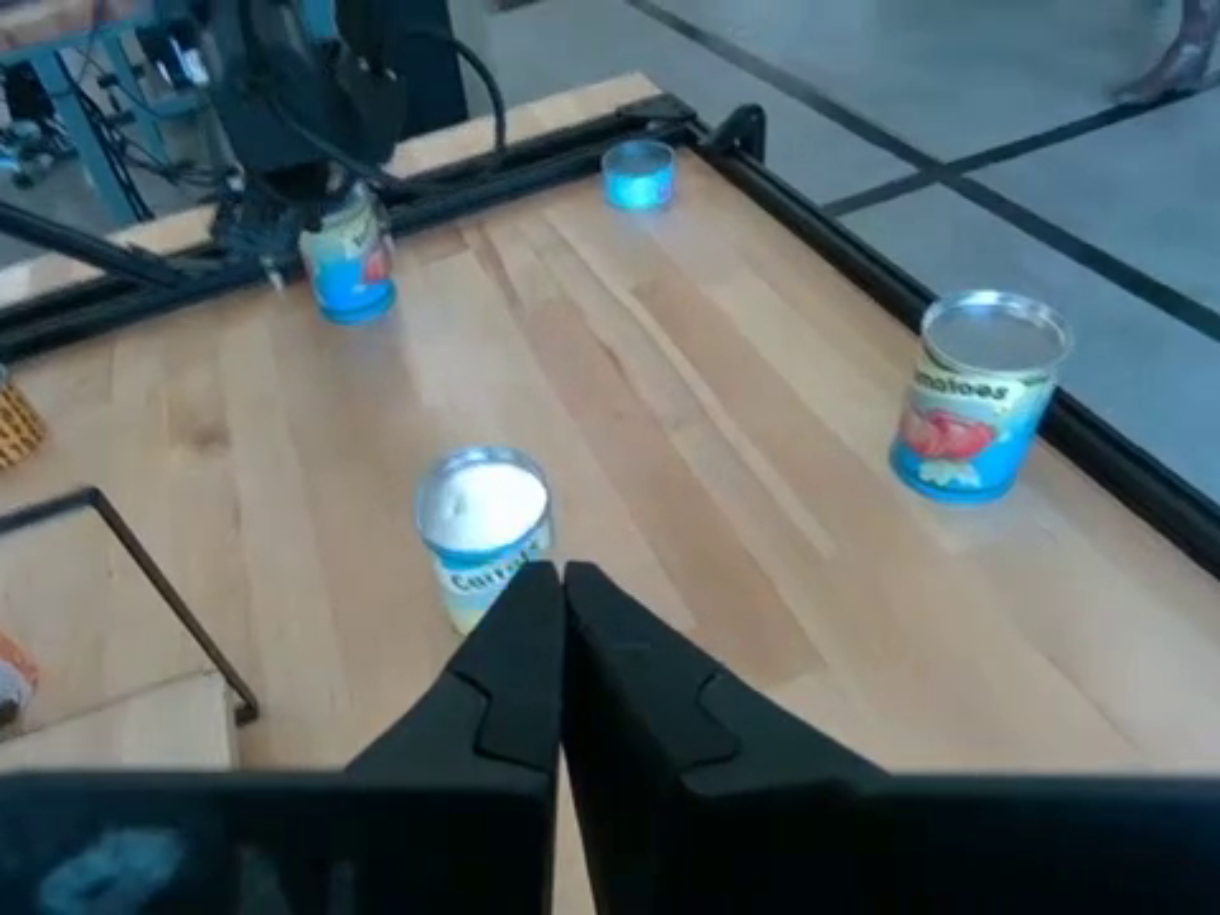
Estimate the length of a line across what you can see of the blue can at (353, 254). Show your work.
Real size ≈ 7.1 cm
Edges: (307, 266), (391, 245)
Apparent size = √((391 − 307)² + (266 − 245)²) = 87 px
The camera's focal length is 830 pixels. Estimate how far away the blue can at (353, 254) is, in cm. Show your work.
Distance = focal length × real size ÷ apparent size = 830 × 7.1 ÷ 87 = 67.7 cm
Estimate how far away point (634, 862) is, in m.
0.078
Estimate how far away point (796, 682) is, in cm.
41.0
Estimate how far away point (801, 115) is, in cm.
259.7
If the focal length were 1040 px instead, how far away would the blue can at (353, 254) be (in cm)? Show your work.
Distance = focal length × real size ÷ apparent size = 1040 × 7.1 ÷ 87 = 84.9 cm
